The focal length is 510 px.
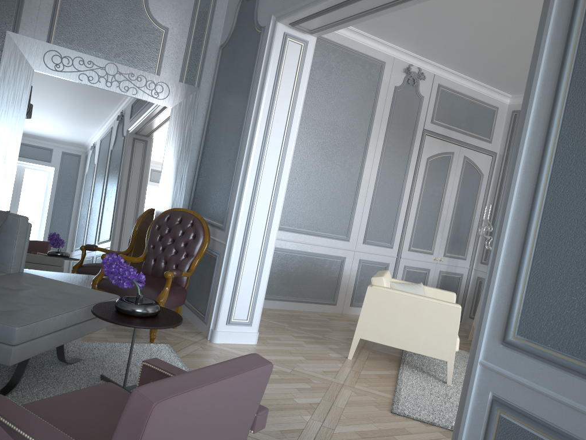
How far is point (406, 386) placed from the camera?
3321 millimetres

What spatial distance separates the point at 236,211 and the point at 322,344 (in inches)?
50.7

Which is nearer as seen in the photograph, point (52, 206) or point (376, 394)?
point (376, 394)

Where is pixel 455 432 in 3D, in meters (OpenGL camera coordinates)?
(0.54, -0.70, -1.71)

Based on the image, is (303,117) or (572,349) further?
(303,117)

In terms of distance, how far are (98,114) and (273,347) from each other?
6.98 ft

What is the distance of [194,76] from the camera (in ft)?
13.7

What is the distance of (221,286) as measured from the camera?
3491mm

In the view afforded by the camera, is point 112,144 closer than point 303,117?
Yes

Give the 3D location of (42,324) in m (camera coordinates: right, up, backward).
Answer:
(-1.03, -0.43, -2.11)

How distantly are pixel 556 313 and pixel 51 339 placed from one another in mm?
1937

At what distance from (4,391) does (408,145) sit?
14.2 ft

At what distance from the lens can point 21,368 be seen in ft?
7.36

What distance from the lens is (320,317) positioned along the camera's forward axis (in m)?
4.91

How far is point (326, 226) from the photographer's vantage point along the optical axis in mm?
5036

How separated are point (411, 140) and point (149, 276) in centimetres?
317

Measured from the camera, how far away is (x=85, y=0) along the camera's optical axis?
3709mm

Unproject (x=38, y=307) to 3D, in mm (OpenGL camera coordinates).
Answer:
(-1121, -384, -2264)

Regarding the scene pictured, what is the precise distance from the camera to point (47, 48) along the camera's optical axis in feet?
11.8

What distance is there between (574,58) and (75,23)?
3.39 metres

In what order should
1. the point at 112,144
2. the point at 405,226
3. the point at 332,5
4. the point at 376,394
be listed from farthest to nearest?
the point at 405,226 > the point at 112,144 > the point at 376,394 > the point at 332,5

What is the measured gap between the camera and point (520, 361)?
5.03 feet

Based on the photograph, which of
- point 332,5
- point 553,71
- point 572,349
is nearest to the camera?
point 572,349
